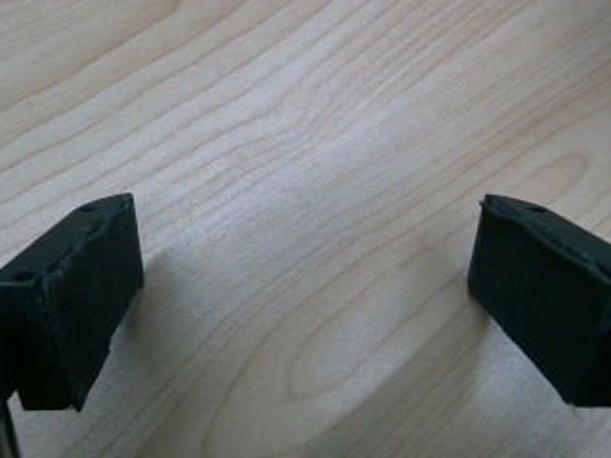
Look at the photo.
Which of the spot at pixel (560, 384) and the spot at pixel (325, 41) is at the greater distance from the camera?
the spot at pixel (325, 41)
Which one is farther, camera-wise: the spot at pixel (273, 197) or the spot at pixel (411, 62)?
the spot at pixel (411, 62)
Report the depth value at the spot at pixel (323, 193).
115 mm
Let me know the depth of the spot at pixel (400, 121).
126 mm
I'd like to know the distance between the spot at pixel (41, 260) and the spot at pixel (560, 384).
90 mm
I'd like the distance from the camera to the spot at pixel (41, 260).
64 mm
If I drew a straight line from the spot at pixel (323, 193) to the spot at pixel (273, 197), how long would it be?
14 mm
